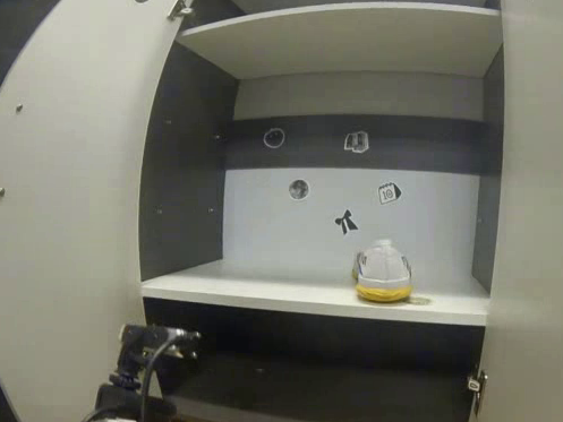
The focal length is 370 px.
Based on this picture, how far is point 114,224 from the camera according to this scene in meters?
0.448

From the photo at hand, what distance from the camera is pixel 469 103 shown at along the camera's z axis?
58.6cm

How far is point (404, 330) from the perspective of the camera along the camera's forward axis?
22.67 inches

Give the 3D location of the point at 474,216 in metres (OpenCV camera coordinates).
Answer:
(0.334, 0.001, 0.575)

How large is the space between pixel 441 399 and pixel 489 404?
0.651 ft

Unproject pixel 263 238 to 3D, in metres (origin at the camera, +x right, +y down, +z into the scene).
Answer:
(-0.036, 0.059, 0.712)

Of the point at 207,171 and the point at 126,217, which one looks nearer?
the point at 126,217

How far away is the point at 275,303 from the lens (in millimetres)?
405

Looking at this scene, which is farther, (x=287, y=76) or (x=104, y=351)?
(x=287, y=76)

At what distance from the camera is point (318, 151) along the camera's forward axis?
26.81 inches

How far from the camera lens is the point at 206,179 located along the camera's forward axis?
0.676 m

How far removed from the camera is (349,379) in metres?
0.515

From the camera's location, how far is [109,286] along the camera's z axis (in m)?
0.429

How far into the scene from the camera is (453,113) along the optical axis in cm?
59.6

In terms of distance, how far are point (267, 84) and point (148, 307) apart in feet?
1.726

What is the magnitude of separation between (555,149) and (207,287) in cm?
43.0

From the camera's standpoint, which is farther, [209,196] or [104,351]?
[209,196]

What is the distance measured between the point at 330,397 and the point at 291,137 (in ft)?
1.735

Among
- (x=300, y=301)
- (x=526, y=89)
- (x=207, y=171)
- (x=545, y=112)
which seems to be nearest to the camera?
(x=545, y=112)

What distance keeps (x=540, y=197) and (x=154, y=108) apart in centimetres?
50.9

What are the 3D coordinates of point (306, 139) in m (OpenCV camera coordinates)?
(0.040, -0.156, 0.691)

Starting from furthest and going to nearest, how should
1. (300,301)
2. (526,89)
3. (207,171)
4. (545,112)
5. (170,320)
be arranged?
(207,171)
(170,320)
(300,301)
(526,89)
(545,112)

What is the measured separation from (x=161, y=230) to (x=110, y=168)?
157 millimetres
